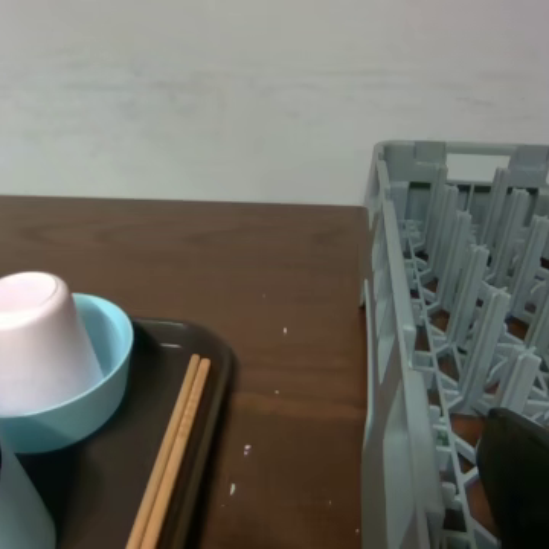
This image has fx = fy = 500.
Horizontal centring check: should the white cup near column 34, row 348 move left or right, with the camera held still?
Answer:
Right
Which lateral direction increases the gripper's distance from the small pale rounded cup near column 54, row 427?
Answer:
Right
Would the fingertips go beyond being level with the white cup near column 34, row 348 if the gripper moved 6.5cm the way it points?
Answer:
No
